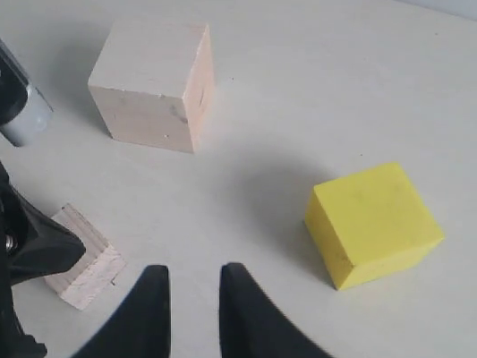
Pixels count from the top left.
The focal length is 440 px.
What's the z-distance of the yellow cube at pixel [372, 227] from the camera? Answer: 28.4 cm.
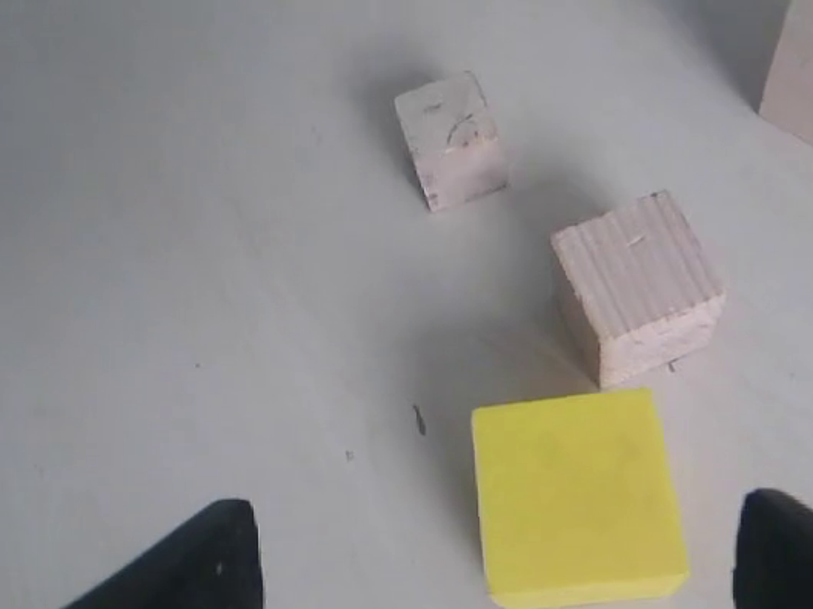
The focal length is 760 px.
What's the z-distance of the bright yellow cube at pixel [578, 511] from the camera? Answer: 23.3 cm.
